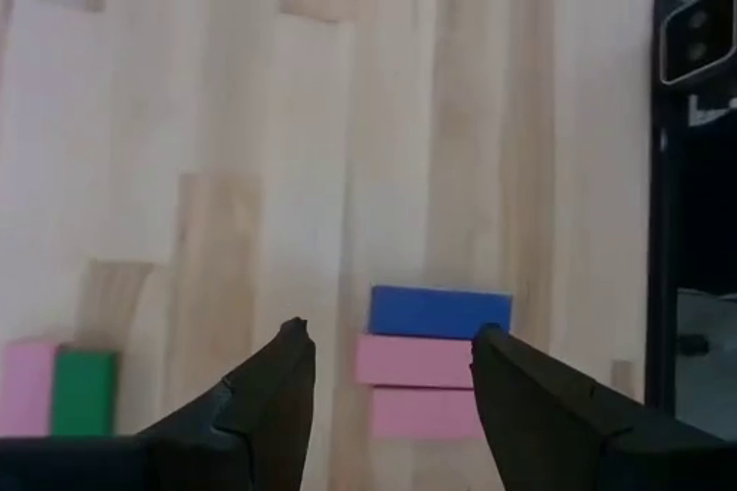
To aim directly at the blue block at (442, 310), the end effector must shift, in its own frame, down.
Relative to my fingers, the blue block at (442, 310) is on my right.
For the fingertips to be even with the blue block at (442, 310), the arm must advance 12 centimeters.
